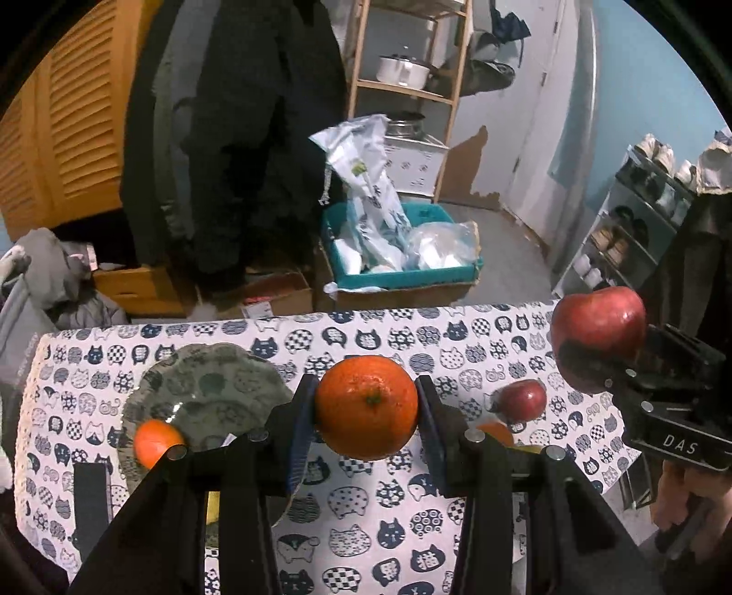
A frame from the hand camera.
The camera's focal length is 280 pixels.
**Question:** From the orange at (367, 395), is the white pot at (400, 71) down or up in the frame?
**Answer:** up

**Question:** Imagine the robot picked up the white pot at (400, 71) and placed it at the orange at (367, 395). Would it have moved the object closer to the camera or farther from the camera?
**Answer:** closer

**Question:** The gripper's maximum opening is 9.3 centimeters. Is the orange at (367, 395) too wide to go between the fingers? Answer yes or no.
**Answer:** no

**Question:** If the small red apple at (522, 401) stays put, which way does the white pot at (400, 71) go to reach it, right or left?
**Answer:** right

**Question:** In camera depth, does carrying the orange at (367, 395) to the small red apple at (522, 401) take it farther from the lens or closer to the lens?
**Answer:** farther

